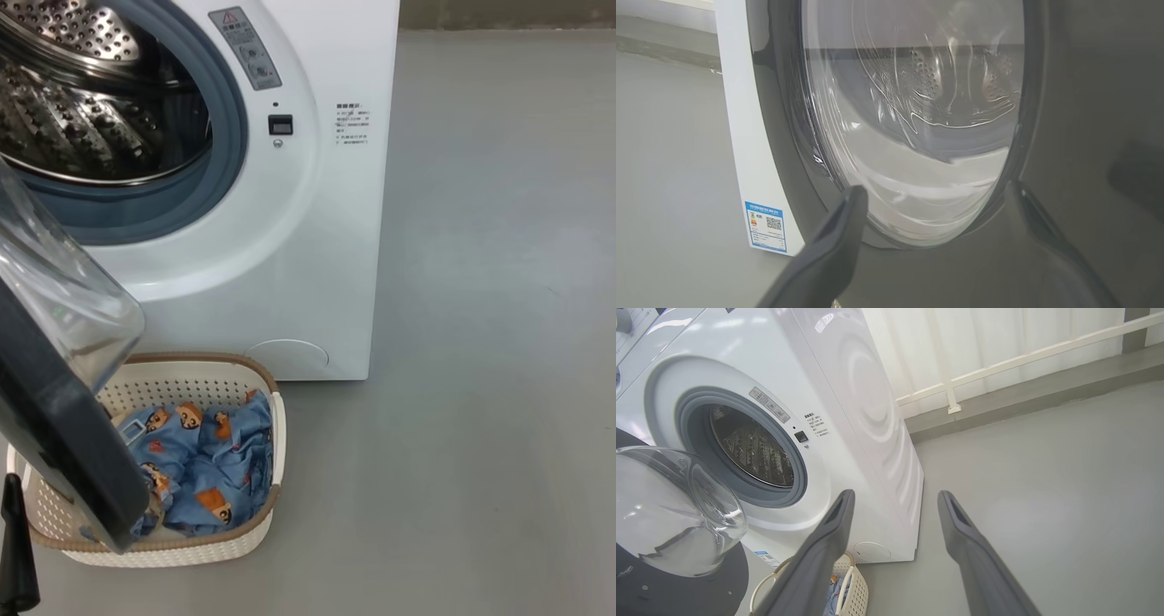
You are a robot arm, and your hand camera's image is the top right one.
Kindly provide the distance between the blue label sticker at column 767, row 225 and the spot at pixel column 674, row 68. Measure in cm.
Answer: 101.2 cm
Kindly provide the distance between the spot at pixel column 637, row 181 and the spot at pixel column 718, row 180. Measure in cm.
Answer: 16.0 cm
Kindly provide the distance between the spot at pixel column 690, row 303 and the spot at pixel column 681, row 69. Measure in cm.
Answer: 103.1 cm
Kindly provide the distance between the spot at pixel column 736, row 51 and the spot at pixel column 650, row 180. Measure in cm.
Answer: 52.2 cm
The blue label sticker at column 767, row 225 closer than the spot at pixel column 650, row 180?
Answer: yes
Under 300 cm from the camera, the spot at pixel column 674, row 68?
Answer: yes
